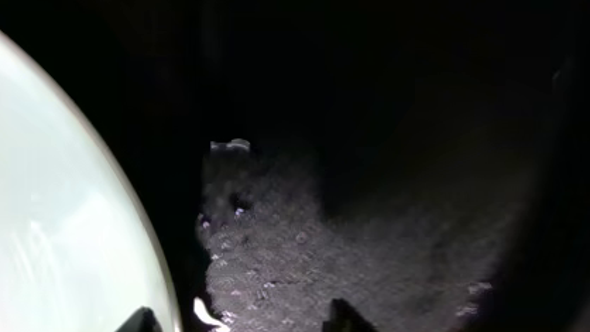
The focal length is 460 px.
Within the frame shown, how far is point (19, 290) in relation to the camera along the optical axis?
10.8 centimetres

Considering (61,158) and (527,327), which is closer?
(61,158)

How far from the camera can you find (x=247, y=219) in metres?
0.107

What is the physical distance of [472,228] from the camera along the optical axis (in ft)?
0.364

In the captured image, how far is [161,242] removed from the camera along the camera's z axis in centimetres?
10.8

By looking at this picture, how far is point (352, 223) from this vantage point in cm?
10.9

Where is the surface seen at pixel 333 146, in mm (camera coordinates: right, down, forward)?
(8, -4, 103)

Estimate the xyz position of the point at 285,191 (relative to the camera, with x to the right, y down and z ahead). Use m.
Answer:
(-0.002, 0.006, 0.106)

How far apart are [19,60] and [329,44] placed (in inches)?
2.64

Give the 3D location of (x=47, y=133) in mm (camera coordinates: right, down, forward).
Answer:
(-56, -7, 97)

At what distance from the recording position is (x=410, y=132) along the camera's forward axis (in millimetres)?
103

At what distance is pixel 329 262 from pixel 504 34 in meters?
0.061

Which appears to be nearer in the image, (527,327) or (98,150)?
(98,150)

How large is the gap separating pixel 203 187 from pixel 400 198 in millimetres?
45

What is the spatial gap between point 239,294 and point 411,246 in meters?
0.043

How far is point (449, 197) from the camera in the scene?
10.8cm

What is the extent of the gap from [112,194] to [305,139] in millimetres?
46

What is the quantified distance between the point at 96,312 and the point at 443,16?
0.105 meters

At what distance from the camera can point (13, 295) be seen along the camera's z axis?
10.9cm

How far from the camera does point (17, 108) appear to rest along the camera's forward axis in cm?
9.6
